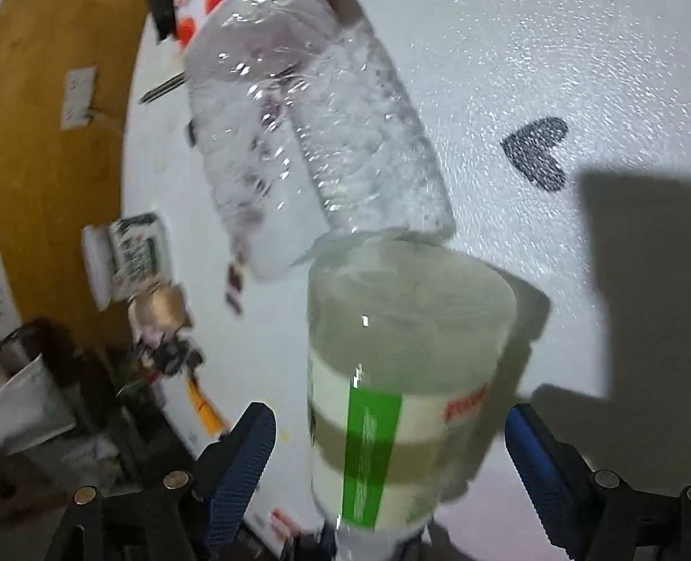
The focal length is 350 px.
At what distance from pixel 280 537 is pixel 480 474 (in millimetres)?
428

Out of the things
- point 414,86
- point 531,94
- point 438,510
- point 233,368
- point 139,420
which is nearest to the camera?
point 531,94

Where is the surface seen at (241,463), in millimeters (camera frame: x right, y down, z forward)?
(-29, 48, 82)

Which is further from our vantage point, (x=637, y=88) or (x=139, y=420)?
(x=139, y=420)

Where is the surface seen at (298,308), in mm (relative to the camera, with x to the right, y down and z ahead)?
(-26, 15, 191)

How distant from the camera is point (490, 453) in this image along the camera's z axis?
12.8cm

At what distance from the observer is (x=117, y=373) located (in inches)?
46.26

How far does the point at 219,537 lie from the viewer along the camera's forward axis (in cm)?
6.1

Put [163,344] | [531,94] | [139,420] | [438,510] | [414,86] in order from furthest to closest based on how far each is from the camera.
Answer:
[139,420], [163,344], [438,510], [414,86], [531,94]

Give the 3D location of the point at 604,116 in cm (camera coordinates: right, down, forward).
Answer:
(7.1, -5.0, 7.2)

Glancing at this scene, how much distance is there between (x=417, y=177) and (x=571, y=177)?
2.13 inches

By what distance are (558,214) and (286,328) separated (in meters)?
0.158

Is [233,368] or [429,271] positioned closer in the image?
[429,271]

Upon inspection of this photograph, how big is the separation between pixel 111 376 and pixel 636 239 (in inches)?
61.46

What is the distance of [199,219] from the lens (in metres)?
0.254

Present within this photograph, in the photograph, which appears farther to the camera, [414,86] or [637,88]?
[414,86]

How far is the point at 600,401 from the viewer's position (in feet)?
0.299

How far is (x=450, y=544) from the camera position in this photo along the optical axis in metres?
0.163

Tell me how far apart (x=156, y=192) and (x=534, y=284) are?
34.7 centimetres

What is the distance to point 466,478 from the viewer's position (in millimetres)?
142

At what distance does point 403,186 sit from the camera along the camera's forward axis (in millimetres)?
126

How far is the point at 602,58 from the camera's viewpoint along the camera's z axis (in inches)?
2.60

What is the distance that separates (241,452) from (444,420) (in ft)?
0.184
